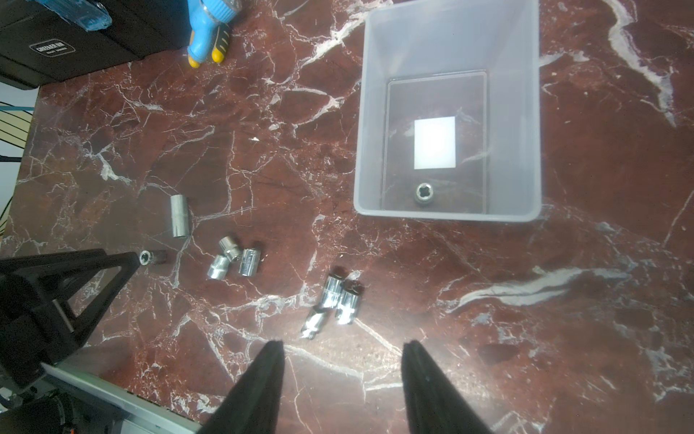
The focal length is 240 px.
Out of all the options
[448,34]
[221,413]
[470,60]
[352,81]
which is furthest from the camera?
[352,81]

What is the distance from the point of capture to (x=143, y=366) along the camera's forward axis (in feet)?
0.963

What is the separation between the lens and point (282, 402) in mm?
240

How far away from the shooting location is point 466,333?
0.668ft

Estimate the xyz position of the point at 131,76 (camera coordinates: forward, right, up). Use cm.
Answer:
(36.6, -31.5, 19.2)

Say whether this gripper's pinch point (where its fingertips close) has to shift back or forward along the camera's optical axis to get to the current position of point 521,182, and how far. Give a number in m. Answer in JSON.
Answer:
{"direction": "forward", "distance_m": 0.058}

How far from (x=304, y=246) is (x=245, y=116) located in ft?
0.547

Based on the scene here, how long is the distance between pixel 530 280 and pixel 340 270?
0.521ft

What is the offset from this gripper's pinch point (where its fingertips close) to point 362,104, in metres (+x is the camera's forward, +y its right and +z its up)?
(0.082, 0.015, 0.125)

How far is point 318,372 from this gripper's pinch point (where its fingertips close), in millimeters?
167

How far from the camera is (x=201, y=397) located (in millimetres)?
266

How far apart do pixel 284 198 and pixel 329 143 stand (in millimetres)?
74

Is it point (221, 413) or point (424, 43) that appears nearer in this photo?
point (221, 413)

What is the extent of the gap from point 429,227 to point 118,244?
1.306 ft

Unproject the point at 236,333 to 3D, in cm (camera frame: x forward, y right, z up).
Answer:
(26.4, -11.3, -12.0)

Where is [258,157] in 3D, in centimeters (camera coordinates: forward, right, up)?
(28.4, -9.6, 6.2)

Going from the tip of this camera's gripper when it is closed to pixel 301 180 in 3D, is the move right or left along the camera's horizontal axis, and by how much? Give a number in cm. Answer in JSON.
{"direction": "left", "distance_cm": 4.3}

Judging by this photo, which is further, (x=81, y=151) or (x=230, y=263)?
(x=81, y=151)

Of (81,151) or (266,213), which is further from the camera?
(81,151)

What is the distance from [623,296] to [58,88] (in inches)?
30.45

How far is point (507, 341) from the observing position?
7.68 inches

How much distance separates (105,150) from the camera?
362 millimetres

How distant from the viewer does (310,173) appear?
0.262 metres

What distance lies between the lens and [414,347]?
8.6cm

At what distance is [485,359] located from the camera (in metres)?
0.198

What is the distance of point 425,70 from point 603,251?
0.199 m

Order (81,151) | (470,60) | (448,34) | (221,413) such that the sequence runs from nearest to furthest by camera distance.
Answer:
(221,413) → (448,34) → (470,60) → (81,151)
